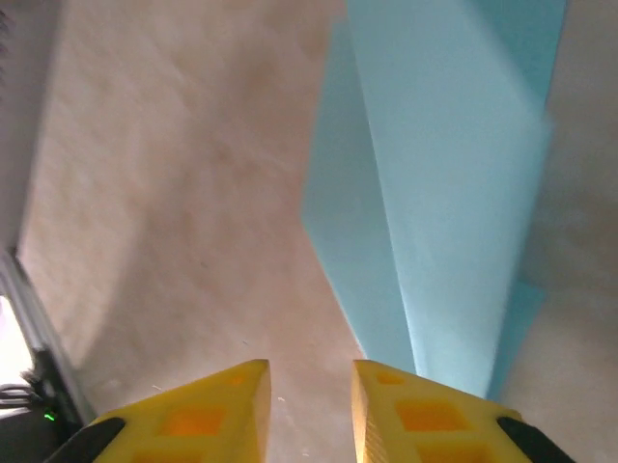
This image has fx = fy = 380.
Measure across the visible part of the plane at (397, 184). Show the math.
Actual size ≈ 9.9 cm
Endpoints: (307, 175), (536, 200)
Size in the image = √((536 - 307)² + (200 - 175)²) = 230 px
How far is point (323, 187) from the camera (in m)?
0.18
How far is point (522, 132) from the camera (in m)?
0.13
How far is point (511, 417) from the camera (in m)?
0.06
